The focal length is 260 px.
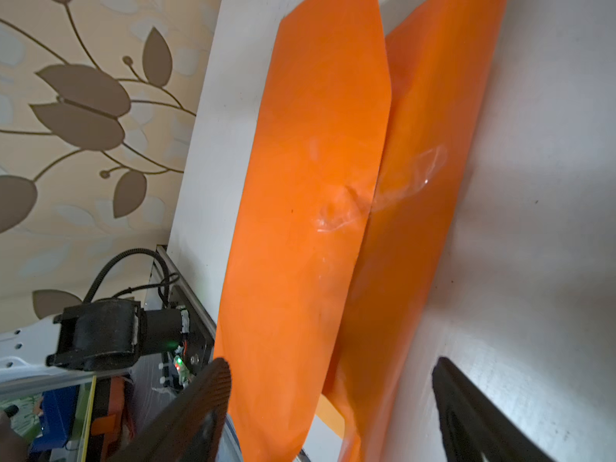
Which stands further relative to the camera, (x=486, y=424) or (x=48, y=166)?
(x=48, y=166)

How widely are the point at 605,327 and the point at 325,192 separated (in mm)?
141

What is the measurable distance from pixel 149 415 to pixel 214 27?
2.661 feet

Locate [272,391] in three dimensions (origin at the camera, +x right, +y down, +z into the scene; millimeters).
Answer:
(-19, 84, 149)

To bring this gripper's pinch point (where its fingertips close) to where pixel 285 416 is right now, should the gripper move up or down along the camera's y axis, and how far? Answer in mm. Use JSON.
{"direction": "down", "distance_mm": 41}

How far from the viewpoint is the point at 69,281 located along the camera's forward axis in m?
0.616

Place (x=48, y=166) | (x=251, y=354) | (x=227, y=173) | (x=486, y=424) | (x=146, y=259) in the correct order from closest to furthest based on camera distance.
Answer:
(x=486, y=424)
(x=251, y=354)
(x=227, y=173)
(x=48, y=166)
(x=146, y=259)

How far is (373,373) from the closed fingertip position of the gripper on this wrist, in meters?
0.050

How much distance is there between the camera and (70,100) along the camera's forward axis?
550 mm

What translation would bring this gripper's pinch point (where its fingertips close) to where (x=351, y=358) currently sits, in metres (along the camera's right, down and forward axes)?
(0.014, 0.011, 0.033)

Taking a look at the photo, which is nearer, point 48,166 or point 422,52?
point 422,52

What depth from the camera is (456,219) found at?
0.158 metres

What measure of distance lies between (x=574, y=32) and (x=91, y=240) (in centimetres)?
80.4

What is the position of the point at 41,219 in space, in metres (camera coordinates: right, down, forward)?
(-0.528, -0.022, 0.567)

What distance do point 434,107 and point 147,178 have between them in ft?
2.299

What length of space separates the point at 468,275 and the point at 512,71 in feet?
0.389

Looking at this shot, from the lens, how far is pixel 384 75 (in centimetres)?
11.9

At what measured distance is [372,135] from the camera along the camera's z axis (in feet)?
0.400

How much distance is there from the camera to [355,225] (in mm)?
121

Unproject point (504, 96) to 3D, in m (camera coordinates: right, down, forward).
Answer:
(0.119, -0.077, 0.145)

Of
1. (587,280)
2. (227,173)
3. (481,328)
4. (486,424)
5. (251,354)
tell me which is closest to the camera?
(486,424)

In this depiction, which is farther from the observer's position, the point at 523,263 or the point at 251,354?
the point at 251,354

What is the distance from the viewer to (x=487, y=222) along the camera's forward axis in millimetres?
145

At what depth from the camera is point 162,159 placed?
66.5 cm

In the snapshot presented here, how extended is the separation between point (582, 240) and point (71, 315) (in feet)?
1.694

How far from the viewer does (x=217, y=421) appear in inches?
3.88

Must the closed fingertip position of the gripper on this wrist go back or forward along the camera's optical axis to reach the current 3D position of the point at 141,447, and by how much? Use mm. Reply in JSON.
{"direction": "back", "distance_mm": 25}
